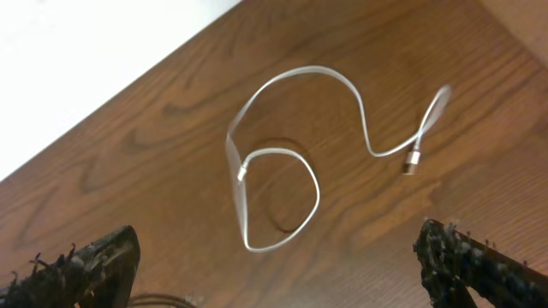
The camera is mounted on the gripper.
**Question:** Find the depth of the point at 15,147. [centimetres]
**Answer:** 40

**Question:** What distance is the point at 297,102 from the camera at (centimetres)?
**Answer:** 35

**Question:** depth from camera for the point at 397,222
[centimetres]
**Answer:** 30

**Question:** Pick the nearer of the point at 236,57 and the point at 329,275.
**Answer:** point at 329,275

